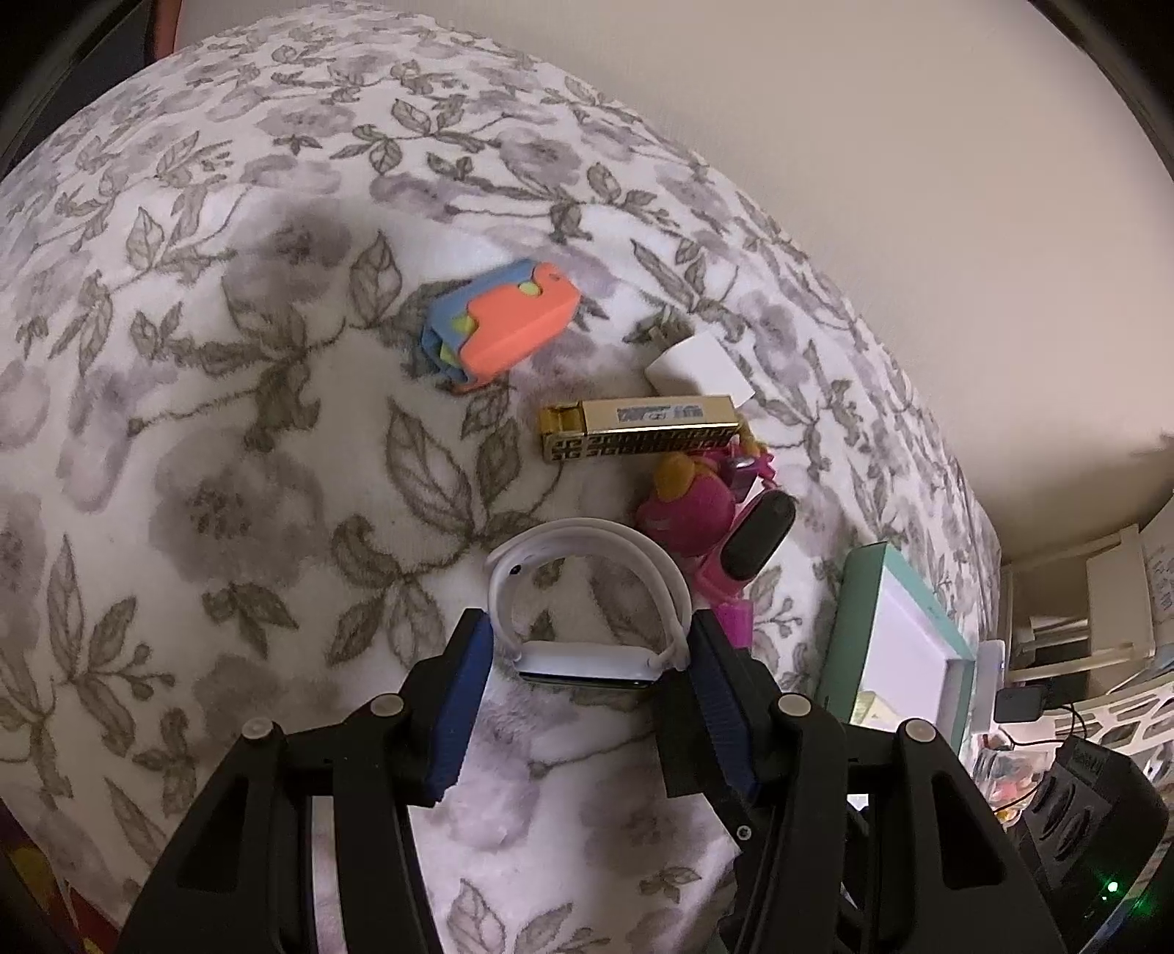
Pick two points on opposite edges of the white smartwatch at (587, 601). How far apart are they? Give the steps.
Actual span: about 4.7 cm
Endpoints: (583, 681), (593, 519)
Span in the image = sqrt((593 - 583)^2 + (681 - 519)^2) = 162 px
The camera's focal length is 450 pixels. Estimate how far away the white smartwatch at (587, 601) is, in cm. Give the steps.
Depth = focal length * actual span / span in the image = 450 * 4.7 / 162 = 13.1 cm
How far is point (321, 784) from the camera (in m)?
0.061
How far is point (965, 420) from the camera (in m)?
0.396
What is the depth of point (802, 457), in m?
0.260
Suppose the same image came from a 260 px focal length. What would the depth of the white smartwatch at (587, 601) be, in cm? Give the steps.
Depth = focal length * actual span / span in the image = 260 * 4.7 / 162 = 7.5 cm
